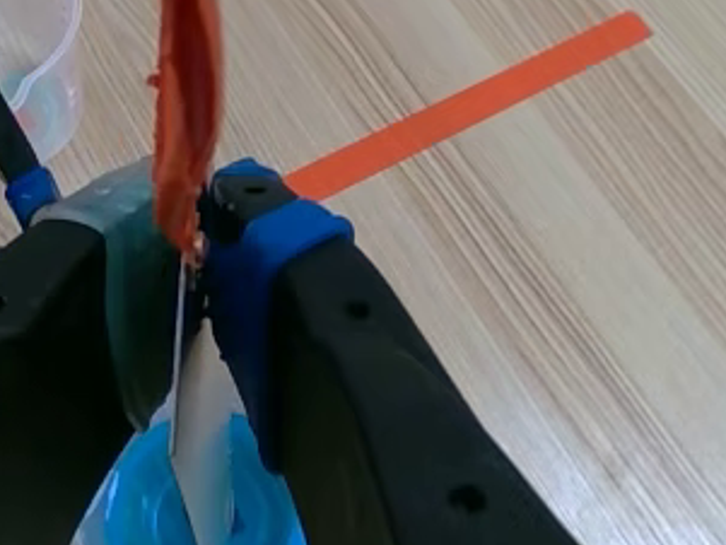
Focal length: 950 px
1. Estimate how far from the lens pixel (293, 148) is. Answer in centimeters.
Approximately 46.4 cm
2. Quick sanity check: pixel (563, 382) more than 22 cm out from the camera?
Yes
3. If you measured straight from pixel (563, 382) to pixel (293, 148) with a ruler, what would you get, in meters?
Approximately 0.168 m
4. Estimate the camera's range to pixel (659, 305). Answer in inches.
Approximately 18.1 in
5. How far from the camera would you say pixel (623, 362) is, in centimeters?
Approximately 44.9 cm
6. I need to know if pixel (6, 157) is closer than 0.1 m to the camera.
No
